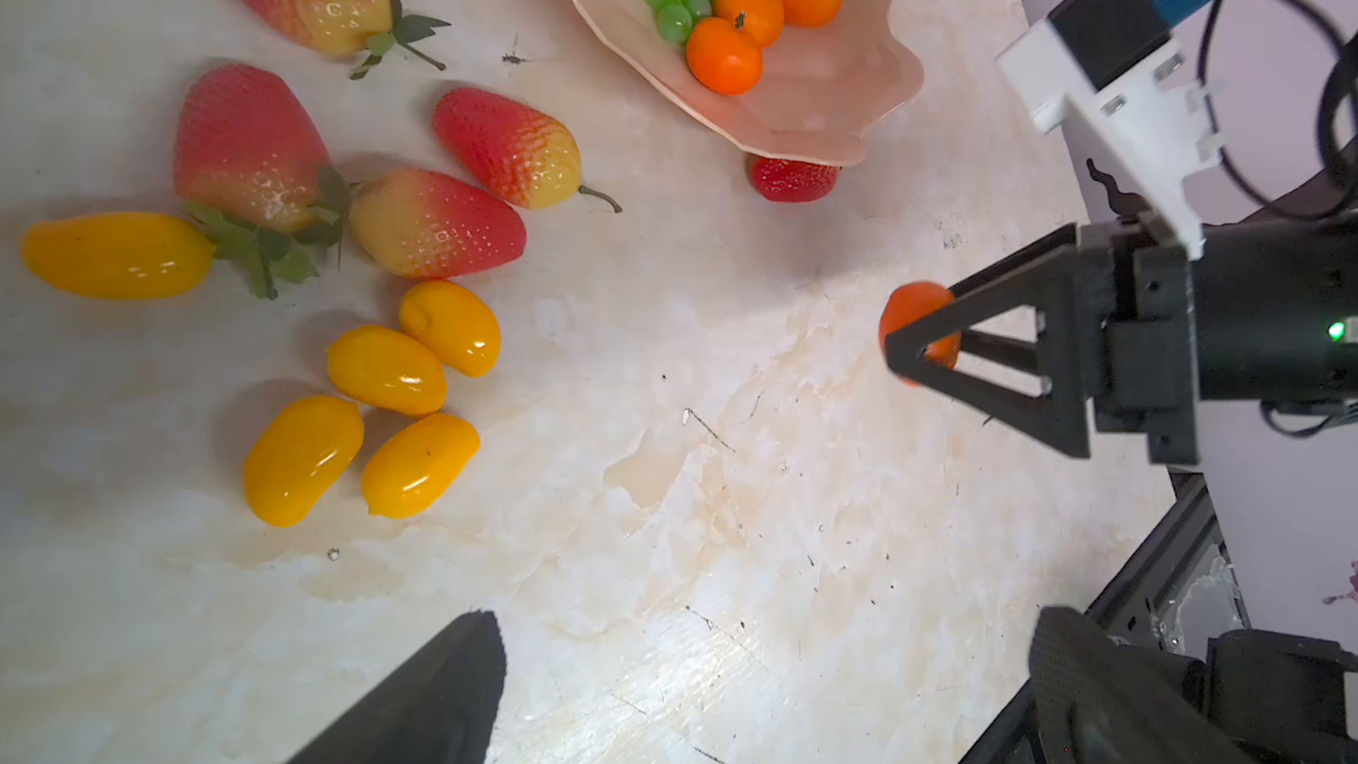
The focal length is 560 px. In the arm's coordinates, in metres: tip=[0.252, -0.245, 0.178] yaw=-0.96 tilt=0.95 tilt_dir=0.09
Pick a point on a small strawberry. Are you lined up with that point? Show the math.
Small strawberry: pixel (431, 227)
Spot straight below the gripper: (522, 578)
Error right in the picture: about -0.052 m
Error up in the picture: about 0.114 m
Picture right, in the arm's axes = (cos(yaw), sin(yaw)) = (cos(-0.96), sin(-0.96)) = (0.574, -0.819)
Picture up, in the arm's axes = (-sin(yaw), cos(yaw)) = (0.819, 0.574)
Move = error right * picture right + error up * picture up = -0.052 * (0.574, -0.819) + 0.114 * (0.819, 0.574) = (0.064, 0.108) m
Goal = tip + move = (0.252, -0.245) + (0.064, 0.108) = (0.316, -0.137) m
Distance to move = sqrt(0.064^2 + 0.108^2) = 0.126 m
Lined up (within 0.02 m)? 0.126 >= 0.02, so no
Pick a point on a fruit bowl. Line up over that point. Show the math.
Fruit bowl: pixel (840, 72)
Spot straight below the gripper: (522, 578)
Error right in the picture: about 0.148 m
Error up in the picture: about 0.270 m
Picture right, in the arm's axes = (cos(yaw), sin(yaw)) = (cos(-0.96), sin(-0.96)) = (0.574, -0.819)
Picture up, in the arm's axes = (-sin(yaw), cos(yaw)) = (0.819, 0.574)
Move = error right * picture right + error up * picture up = 0.148 * (0.574, -0.819) + 0.270 * (0.819, 0.574) = (0.306, 0.034) m
Goal = tip + move = (0.252, -0.245) + (0.306, 0.034) = (0.558, -0.211) m
Distance to move = sqrt(0.306^2 + 0.034^2) = 0.308 m
Already lined up (within 0.02 m)? 0.308 >= 0.02, so no
